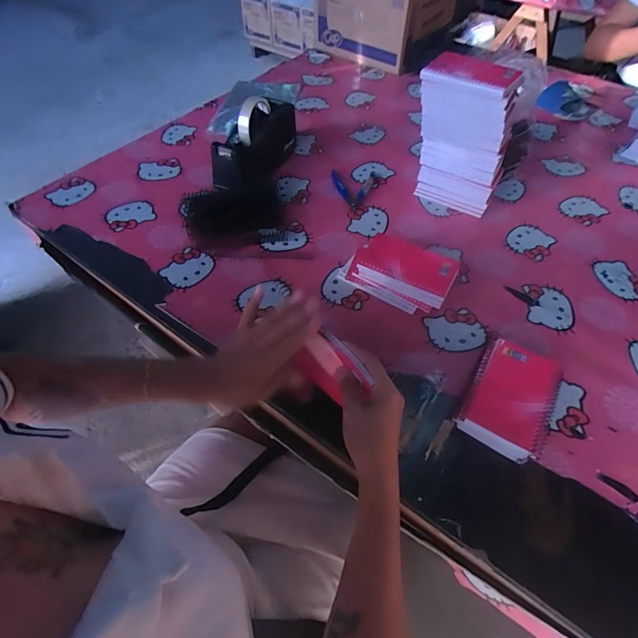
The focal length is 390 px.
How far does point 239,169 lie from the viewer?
2.325 ft

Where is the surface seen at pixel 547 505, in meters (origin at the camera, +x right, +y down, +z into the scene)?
(0.248, 0.202, 0.423)

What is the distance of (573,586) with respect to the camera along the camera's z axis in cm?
38.0

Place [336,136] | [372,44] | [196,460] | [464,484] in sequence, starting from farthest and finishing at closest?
[372,44] > [336,136] > [196,460] > [464,484]

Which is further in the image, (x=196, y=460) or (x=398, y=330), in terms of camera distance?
(x=196, y=460)

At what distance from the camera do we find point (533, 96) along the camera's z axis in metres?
0.692

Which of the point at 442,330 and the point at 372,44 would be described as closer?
the point at 442,330

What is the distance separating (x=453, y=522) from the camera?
16.21 inches

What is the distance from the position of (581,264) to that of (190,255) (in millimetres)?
642

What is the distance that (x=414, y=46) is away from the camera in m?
1.124

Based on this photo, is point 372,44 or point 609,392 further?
point 372,44

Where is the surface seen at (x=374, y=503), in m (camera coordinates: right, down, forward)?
(0.053, 0.177, 0.378)

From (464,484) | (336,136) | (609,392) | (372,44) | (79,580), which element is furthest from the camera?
(372,44)

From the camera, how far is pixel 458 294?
0.593 m

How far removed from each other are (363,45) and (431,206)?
0.667 meters

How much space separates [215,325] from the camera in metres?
0.551

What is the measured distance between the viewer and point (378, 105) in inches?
37.90

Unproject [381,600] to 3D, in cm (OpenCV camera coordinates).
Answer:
(5.2, 23.3, 32.5)

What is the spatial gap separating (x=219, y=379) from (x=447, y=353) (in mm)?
303

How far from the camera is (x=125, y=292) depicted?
1.965 feet

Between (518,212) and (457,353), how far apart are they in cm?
36.0

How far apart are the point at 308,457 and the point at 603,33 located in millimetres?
1475

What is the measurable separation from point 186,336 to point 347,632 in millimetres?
396
